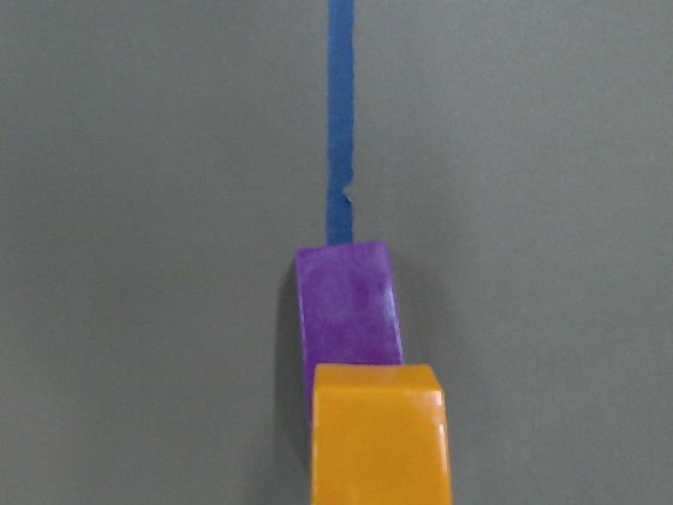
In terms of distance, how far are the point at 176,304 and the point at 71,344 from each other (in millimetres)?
42

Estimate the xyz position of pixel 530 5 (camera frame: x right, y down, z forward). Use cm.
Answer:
(7.3, -9.2, 20.7)

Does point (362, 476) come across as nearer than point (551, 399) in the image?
Yes

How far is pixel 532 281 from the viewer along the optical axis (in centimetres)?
20.7

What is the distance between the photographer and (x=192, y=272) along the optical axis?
0.675 feet

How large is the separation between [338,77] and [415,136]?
0.036 m

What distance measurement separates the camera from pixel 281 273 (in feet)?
0.676

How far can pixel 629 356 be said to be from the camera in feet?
0.678

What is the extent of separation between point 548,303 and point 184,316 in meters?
0.135

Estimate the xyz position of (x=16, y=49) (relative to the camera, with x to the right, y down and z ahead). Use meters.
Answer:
(-0.121, -0.076, 0.206)

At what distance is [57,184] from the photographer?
206 millimetres

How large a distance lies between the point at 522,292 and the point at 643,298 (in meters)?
0.045

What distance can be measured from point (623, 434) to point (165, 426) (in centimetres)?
16.8

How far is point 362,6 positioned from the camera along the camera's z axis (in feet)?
0.677

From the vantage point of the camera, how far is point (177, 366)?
0.206m

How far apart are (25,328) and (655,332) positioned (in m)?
0.233

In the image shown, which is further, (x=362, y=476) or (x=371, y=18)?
(x=371, y=18)

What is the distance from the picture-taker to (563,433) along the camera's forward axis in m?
0.206

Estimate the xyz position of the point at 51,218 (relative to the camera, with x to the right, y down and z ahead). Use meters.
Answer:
(-0.107, -0.013, 0.206)

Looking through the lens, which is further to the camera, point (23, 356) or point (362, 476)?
point (23, 356)

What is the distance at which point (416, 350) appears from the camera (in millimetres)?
206
